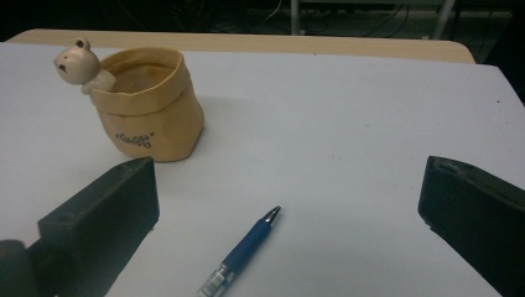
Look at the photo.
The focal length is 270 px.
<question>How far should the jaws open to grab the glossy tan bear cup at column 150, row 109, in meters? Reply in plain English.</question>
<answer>From the image, the width of the glossy tan bear cup at column 150, row 109 is estimated at 0.074 metres.</answer>
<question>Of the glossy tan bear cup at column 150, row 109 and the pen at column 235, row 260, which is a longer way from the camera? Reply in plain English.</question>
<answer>Between the glossy tan bear cup at column 150, row 109 and the pen at column 235, row 260, the more distant from the lens is the glossy tan bear cup.</answer>
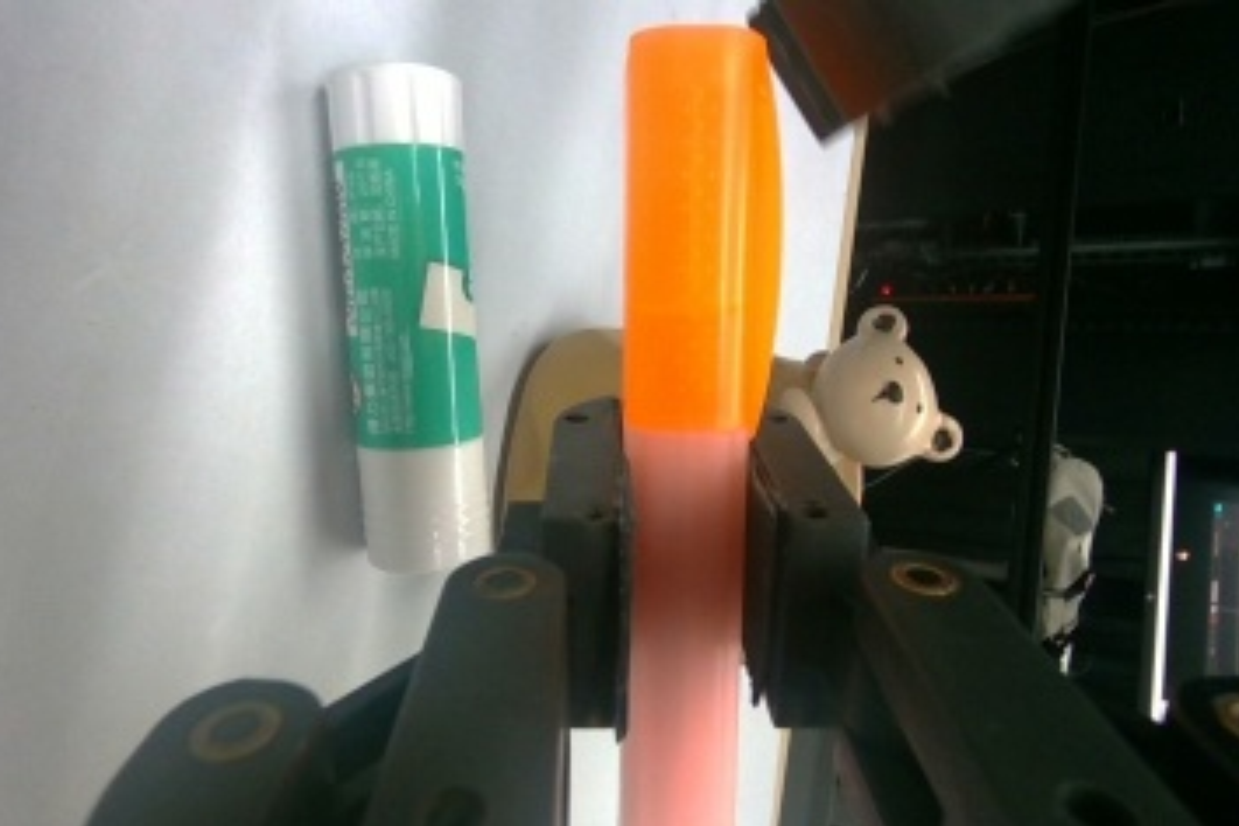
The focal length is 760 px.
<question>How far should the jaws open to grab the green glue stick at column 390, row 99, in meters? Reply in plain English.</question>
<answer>From the image, the width of the green glue stick at column 390, row 99 is estimated at 0.023 metres.</answer>
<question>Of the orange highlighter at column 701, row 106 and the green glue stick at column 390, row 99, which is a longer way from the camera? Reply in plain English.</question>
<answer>Between the orange highlighter at column 701, row 106 and the green glue stick at column 390, row 99, the more distant from the lens is the green glue stick.</answer>
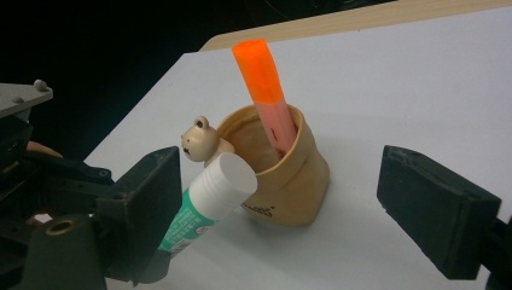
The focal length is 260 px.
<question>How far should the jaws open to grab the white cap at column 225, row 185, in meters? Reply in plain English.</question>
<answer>From the image, the width of the white cap at column 225, row 185 is estimated at 0.033 metres.</answer>
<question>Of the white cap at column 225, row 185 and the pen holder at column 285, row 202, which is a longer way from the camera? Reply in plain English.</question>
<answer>Between the white cap at column 225, row 185 and the pen holder at column 285, row 202, the more distant from the lens is the pen holder.</answer>
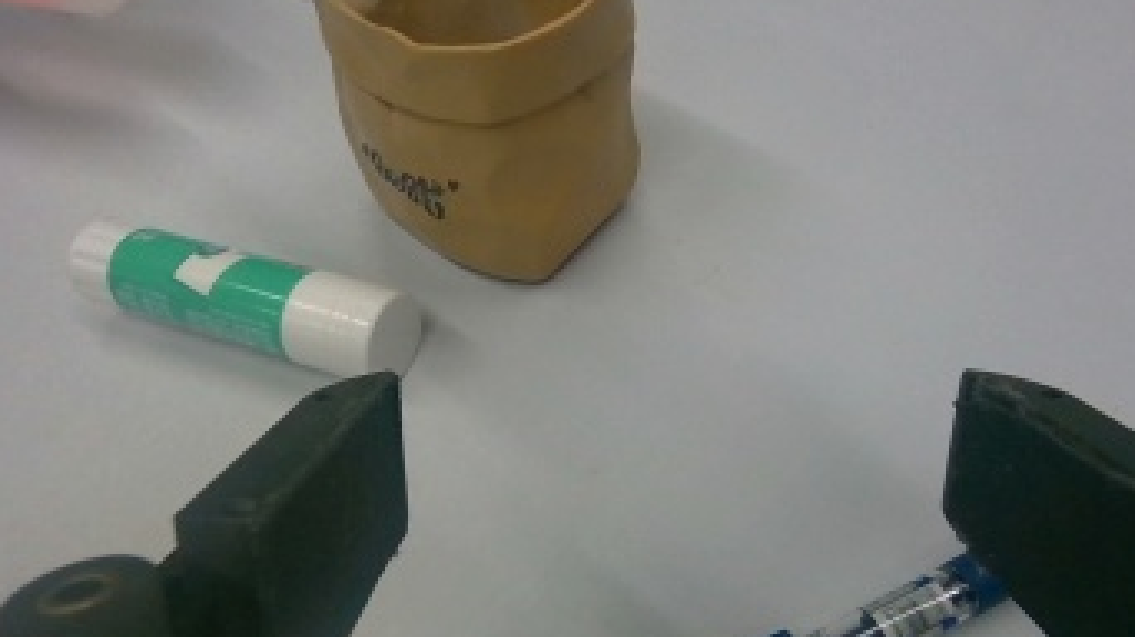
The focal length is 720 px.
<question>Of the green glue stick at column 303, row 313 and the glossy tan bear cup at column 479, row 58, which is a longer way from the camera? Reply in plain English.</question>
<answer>Between the green glue stick at column 303, row 313 and the glossy tan bear cup at column 479, row 58, the more distant from the lens is the green glue stick.</answer>
